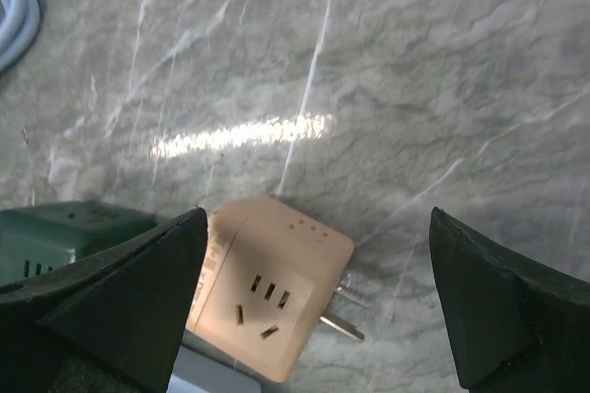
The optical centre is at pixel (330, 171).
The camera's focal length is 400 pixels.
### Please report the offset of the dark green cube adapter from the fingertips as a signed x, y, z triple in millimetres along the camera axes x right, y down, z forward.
(-122, 12, 26)

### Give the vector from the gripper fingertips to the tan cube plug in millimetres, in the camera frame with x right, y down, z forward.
(-16, 17, 1)

